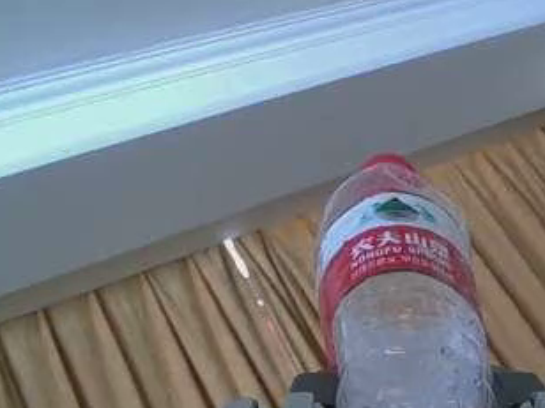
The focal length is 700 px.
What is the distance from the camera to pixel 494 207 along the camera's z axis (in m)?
2.818

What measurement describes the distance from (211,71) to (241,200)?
48.7cm

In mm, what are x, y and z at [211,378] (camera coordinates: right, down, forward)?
(-193, 570, 2301)

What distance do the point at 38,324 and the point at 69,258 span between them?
0.375 m

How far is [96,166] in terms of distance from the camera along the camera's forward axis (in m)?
1.852

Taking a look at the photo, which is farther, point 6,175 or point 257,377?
point 257,377

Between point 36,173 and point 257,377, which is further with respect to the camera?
point 257,377

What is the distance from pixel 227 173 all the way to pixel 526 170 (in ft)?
4.867

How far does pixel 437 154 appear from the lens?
2812 mm

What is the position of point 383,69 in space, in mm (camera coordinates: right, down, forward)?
(326, -396, 2042)

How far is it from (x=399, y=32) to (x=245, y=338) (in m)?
1.123

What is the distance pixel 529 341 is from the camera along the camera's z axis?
2.455m

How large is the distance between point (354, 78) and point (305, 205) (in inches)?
30.15

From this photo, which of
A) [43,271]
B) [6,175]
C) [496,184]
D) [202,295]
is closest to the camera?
[6,175]

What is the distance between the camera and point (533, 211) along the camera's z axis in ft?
9.234

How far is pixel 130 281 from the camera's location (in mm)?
2498

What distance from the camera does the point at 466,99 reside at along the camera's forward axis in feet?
7.917

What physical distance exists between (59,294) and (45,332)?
0.430ft

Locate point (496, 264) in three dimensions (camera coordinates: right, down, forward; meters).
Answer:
(0.879, 0.237, 2.651)

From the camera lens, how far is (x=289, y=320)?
2442 millimetres

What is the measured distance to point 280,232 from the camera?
2.677m

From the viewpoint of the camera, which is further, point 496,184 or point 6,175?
point 496,184

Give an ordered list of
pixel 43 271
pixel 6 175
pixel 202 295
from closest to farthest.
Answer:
pixel 6 175, pixel 43 271, pixel 202 295
